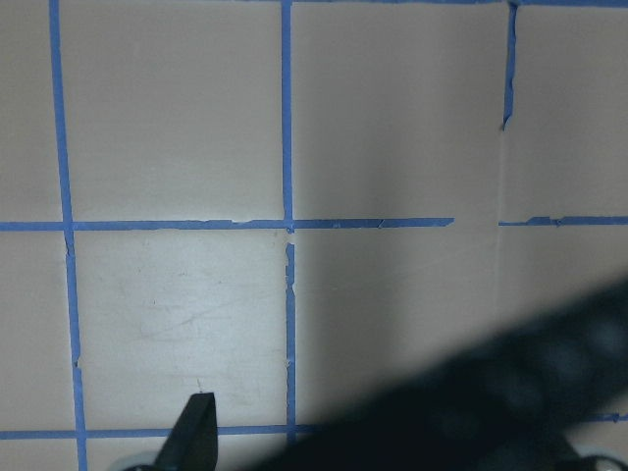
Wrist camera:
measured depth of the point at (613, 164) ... 51 cm
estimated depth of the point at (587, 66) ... 49 cm
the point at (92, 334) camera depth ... 51 cm
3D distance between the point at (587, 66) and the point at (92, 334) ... 62 cm
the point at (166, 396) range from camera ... 53 cm
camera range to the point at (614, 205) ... 52 cm
